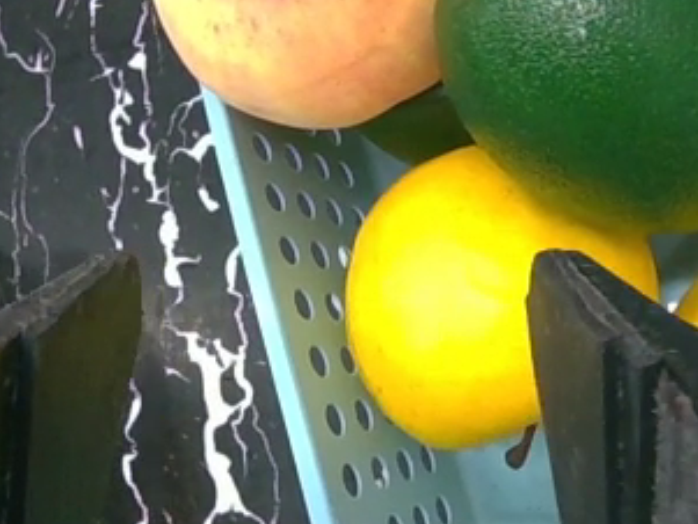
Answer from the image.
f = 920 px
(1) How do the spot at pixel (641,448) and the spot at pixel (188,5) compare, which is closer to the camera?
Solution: spot at pixel (641,448)
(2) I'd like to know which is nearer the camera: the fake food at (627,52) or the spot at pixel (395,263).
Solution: fake food at (627,52)
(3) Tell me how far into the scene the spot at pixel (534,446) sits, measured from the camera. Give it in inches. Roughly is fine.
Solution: 11
